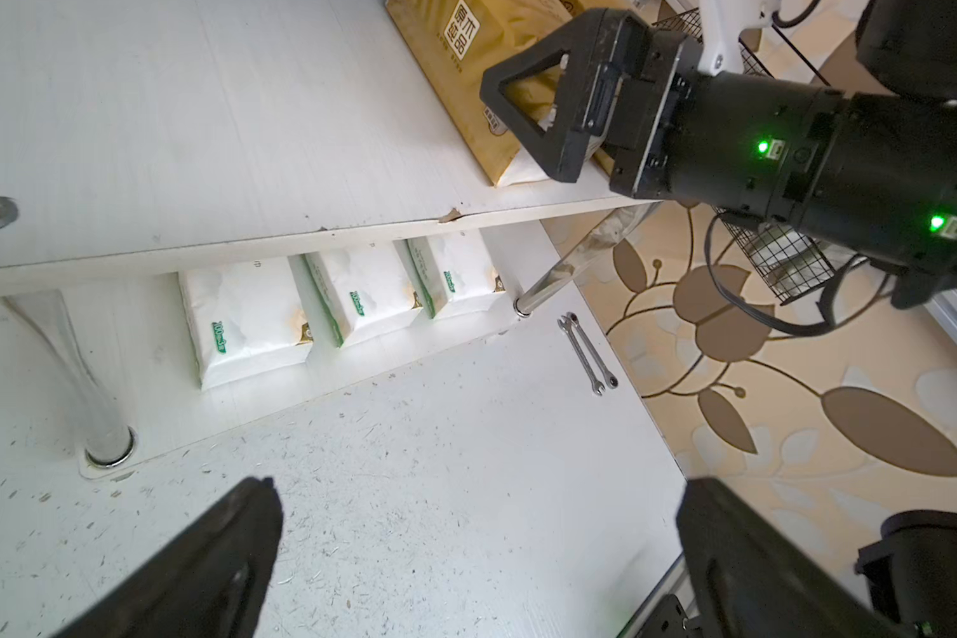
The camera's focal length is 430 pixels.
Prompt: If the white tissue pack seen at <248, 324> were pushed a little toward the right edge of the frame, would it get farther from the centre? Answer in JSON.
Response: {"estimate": "no"}

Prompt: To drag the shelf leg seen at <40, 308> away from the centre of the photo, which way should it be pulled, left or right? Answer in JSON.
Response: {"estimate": "left"}

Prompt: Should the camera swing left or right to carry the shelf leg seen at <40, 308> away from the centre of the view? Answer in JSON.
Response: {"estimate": "right"}

